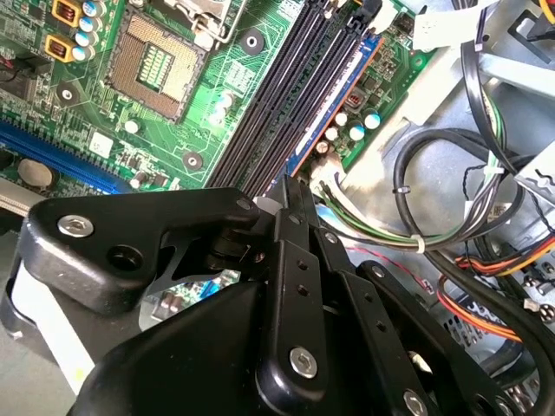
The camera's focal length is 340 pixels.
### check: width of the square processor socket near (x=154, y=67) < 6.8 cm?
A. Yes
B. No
A

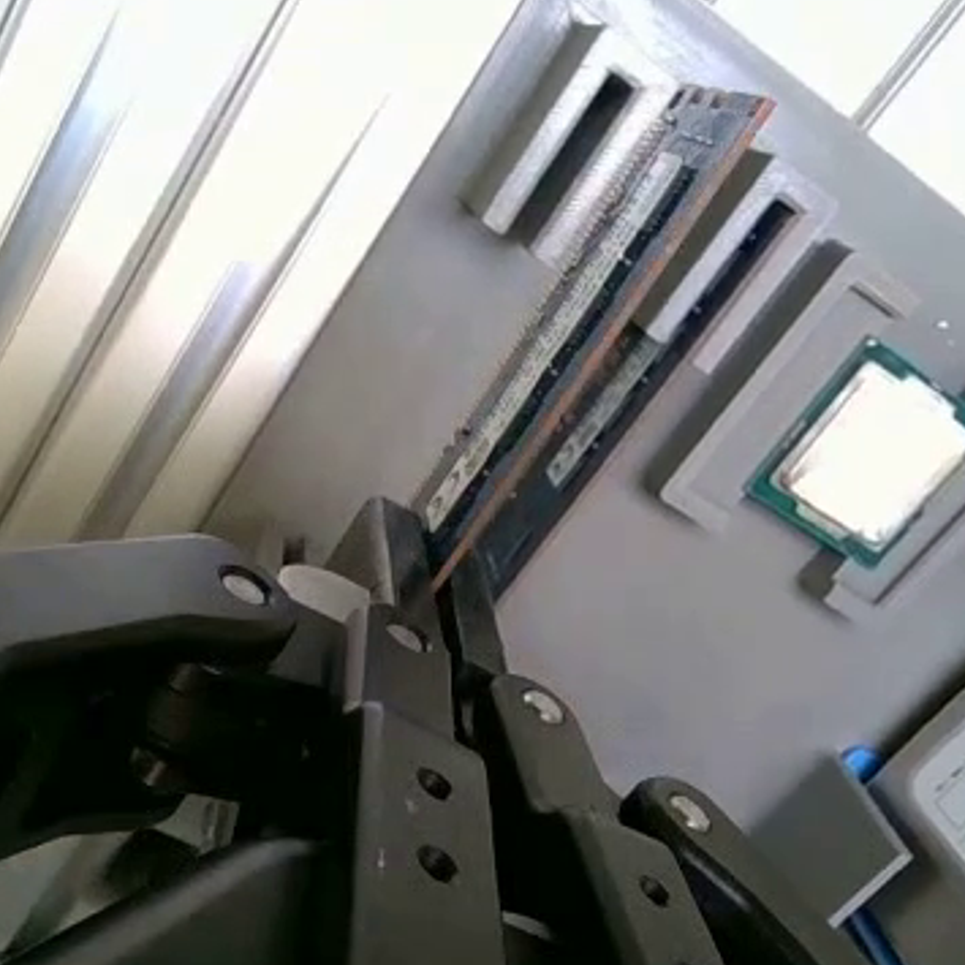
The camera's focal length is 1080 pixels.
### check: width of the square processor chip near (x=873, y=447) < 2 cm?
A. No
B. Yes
A

